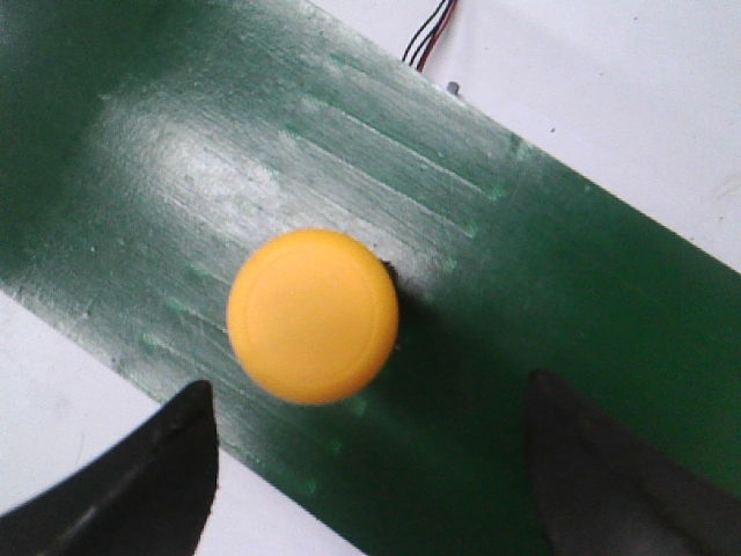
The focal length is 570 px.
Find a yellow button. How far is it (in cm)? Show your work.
Position in the image: (313, 312)
Endpoints: (252, 376), (374, 255)
Size in pixels = √((374 − 252)² + (376 − 255)²) = 172 px
Actual size ≈ 3.7 cm
Distance = focal length × actual size ÷ size in pixels = 570 × 3.7 ÷ 172 = 12.3 cm
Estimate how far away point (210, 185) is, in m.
0.204
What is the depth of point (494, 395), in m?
0.195
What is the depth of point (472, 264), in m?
0.198
